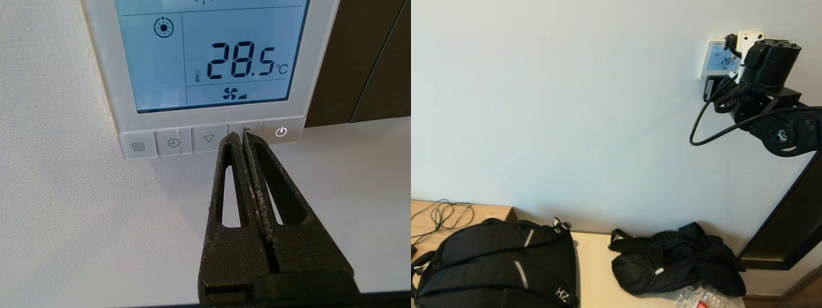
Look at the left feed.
### From where this photo was taken, how far away is the power button at x=281, y=131?
13.5 centimeters

### From where this photo was taken, how far away is the spot at pixel x=391, y=212?
24.2 centimeters

### From where this photo was taken, how far away is the spot at pixel x=74, y=268?
21.8 centimeters

### From where this photo was taken, how far away is the buttons at x=209, y=139?
13.0 centimeters

### From where this photo was taken, how far away is the spot at pixel x=280, y=43?
10.8 centimeters

